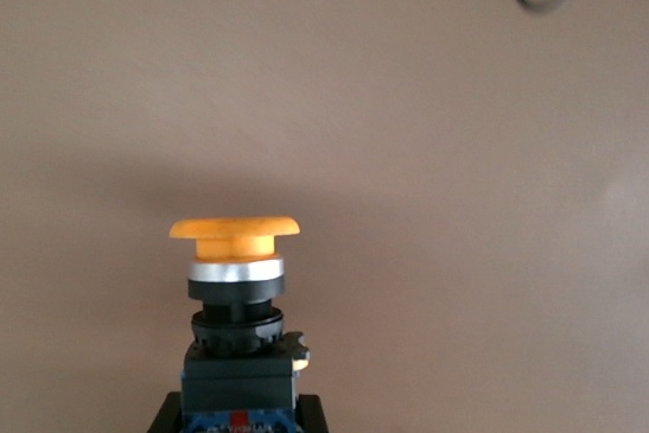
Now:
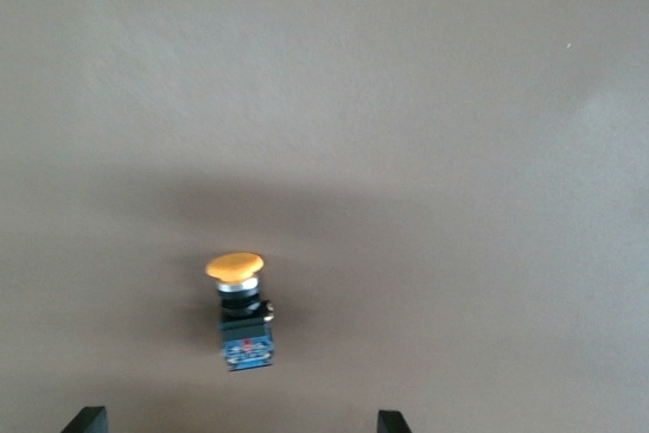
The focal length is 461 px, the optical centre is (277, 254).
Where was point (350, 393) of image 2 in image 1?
[399, 415]
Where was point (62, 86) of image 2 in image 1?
[196, 157]
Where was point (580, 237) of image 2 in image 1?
[592, 298]
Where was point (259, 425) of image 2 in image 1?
out of view
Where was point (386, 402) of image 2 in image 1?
[427, 424]
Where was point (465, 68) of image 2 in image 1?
[513, 161]
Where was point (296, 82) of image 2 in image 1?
[381, 165]
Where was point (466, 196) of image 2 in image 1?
[506, 261]
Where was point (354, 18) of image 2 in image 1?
[431, 119]
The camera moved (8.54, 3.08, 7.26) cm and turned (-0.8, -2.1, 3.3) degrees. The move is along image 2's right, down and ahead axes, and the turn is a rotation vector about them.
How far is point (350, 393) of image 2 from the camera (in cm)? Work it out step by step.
Match in image 1: (399, 415)
Lens distortion: small
With the camera's turn undone = (399, 415) rotated by (0.8, 2.1, -3.3) degrees = (426, 402)
Disparity in x = 426 − 350 = 76 px
Pixels from centre = 426 − 277 = 149 px
Depth = (focal length × move right − pixels from centre × move ahead) ÷ disparity = (461 × 8.54 − 149 × 7.26) ÷ 76 = (3936.94 − 1081.74) ÷ 76 = 2855.2 ÷ 76 = 37.6 cm
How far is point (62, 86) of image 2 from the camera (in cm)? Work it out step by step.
Match in image 1: (196, 157)
Lens distortion: small
With the camera's turn undone = (196, 157) rotated by (0.8, 2.1, -3.3) degrees = (207, 155)
Disparity in x = 207 − 62 = 145 px
Pixels from centre = 207 − 277 = -70 px
Depth = (focal length × move right − pixels from centre × move ahead) ÷ disparity = (461 × 8.54 − (-70) × 7.26) ÷ 145 = (3936.94 − (-508.2)) ÷ 145 = 4445.14 ÷ 145 = 30.7 cm
